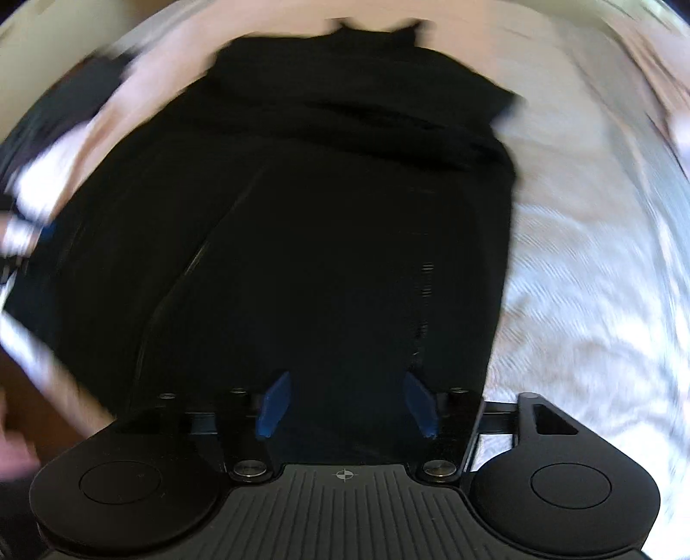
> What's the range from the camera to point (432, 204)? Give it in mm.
about 245mm
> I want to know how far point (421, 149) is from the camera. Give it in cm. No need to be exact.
about 26cm
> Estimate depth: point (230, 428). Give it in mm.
about 72mm
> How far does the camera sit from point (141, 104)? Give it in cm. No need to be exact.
about 35cm
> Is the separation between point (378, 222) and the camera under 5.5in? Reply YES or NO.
NO
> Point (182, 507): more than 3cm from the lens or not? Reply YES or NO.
YES
